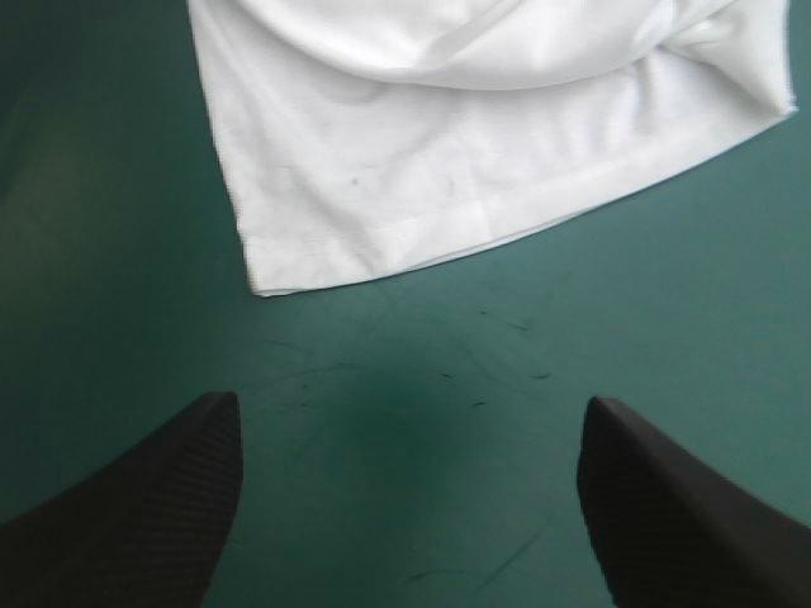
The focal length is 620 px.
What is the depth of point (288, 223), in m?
0.290
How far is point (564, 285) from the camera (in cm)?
29.4
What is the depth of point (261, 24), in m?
0.308
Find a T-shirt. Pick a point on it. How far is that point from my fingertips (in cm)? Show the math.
Where the fingertips would meet: pixel (410, 438), depth ≈ 12.2 cm
T-shirt: pixel (398, 136), depth ≈ 29.5 cm
Forward = object depth − fingertip depth = 29.5 − 12.2 = 17.3 cm
Right of the fingertips ≈ -0.4 cm
Down from the fingertips ≈ -9.7 cm
Straight-line distance = √(forward² + right² + down²) = √(17.3² + (-0.4)² + (-9.7)²) = 19.8 cm
